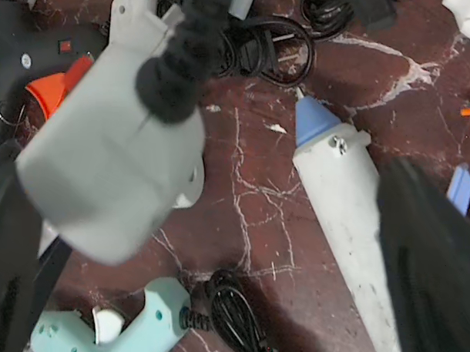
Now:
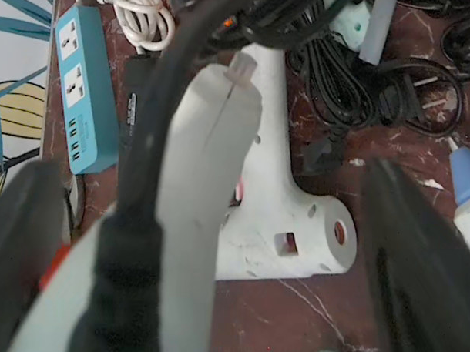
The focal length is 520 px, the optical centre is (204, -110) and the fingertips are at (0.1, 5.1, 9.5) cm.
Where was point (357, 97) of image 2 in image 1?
[222, 49]
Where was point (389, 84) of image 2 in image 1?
[251, 38]
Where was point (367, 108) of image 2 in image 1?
[230, 59]
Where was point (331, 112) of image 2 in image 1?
[192, 59]
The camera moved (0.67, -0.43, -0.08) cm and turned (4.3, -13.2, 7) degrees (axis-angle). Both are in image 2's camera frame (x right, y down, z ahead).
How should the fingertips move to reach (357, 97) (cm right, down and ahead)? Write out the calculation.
In image 1: (222, 49)
Lens distortion: small, but non-square pixels can throw off triangulation
Estimated depth ≈ 32.0 cm
Right of the camera ≈ 9.4 cm
Down from the camera ≈ 11.9 cm
Offset = (right, down, depth) - fingertips = (9.4, 11.9, 32.0) - (0.1, 5.1, 9.5) = (9.3, 6.8, 22.5) cm
Between the fingers? no
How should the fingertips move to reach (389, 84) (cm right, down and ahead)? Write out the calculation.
In image 1: (251, 38)
Lens distortion: small, but non-square pixels can throw off triangulation
Estimated depth ≈ 32.8 cm
Right of the camera ≈ 11.7 cm
Down from the camera ≈ 11.4 cm
Offset = (right, down, depth) - fingertips = (11.7, 11.4, 32.8) - (0.1, 5.1, 9.5) = (11.6, 6.3, 23.3) cm
Between the fingers? no
